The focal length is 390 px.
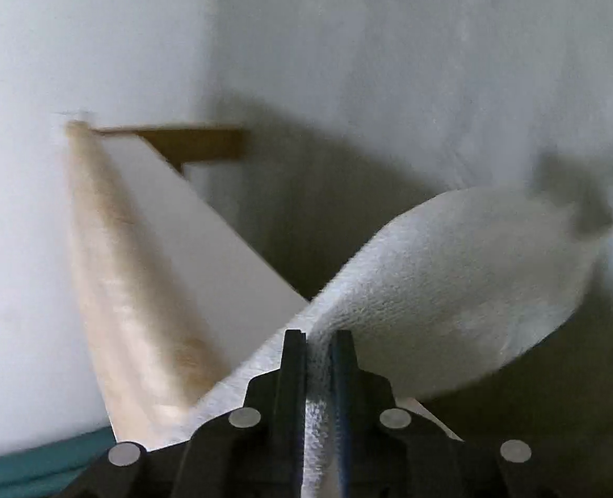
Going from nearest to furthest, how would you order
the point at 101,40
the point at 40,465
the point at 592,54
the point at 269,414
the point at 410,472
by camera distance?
the point at 410,472 → the point at 269,414 → the point at 592,54 → the point at 101,40 → the point at 40,465

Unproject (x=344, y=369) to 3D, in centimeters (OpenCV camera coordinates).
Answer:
(0.9, 2.8, 8.7)

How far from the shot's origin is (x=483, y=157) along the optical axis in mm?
461

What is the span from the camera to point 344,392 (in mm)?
78

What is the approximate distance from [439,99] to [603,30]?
0.25 m

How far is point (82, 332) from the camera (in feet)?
3.68

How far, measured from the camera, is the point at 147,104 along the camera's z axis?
89.9 cm

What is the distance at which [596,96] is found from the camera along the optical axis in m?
0.32

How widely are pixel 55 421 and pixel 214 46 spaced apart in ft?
4.82

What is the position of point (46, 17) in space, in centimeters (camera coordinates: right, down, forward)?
(-57.8, -50.2, 60.3)

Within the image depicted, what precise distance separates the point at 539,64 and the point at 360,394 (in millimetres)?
460

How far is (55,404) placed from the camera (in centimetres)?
118.1

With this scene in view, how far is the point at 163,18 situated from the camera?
30.98 inches

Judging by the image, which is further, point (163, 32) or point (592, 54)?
point (163, 32)

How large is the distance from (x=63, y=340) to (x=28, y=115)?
28.88 inches

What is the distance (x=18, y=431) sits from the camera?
1114mm

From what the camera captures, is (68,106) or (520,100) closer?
(520,100)
